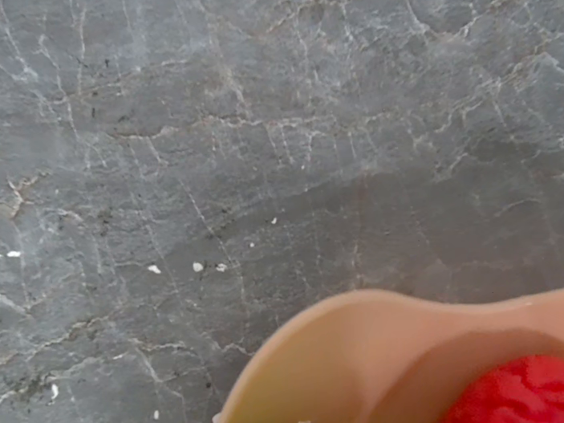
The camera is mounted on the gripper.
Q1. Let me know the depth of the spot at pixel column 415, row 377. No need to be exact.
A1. Looks like 12 centimeters.

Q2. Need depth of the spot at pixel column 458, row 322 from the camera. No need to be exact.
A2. 12 centimeters, roughly.

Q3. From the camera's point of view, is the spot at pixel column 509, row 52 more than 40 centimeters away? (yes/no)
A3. No

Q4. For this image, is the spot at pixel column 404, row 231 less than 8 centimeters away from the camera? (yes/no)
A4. No

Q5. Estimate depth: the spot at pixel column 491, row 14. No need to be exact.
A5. 21 centimeters, roughly.

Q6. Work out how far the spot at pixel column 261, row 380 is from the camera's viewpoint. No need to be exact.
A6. It's roughly 10 centimeters from the lens.

